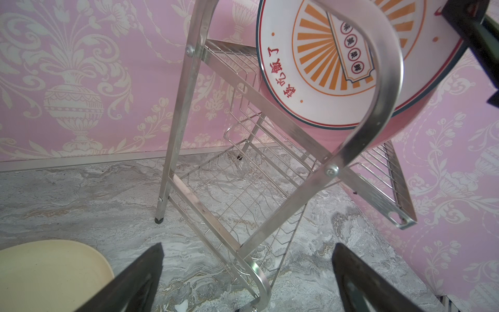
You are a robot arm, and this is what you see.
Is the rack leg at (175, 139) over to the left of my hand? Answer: Yes.
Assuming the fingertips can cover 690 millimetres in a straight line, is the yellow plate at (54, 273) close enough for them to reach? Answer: Yes.
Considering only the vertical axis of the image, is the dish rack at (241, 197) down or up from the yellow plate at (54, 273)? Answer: Up.
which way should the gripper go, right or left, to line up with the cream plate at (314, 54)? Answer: Right.
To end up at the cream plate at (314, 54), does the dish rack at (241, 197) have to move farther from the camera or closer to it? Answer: Closer.
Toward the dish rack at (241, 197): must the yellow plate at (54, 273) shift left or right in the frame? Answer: Right.
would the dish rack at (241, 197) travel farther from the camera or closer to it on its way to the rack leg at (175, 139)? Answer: Closer.
